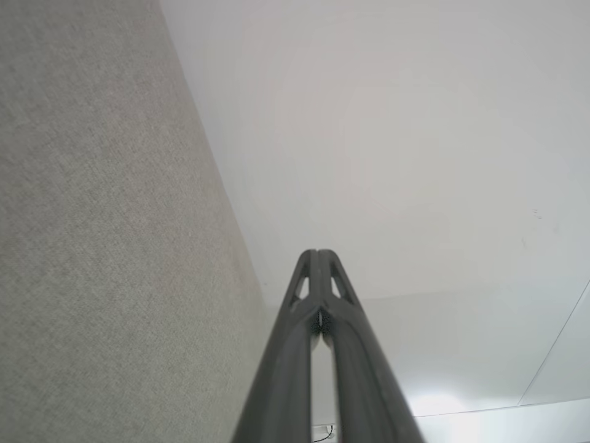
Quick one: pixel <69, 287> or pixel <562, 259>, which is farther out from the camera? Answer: Pixel <562, 259>
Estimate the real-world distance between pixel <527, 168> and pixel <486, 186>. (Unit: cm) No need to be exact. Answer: 8 cm
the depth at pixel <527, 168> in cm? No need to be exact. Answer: 55 cm
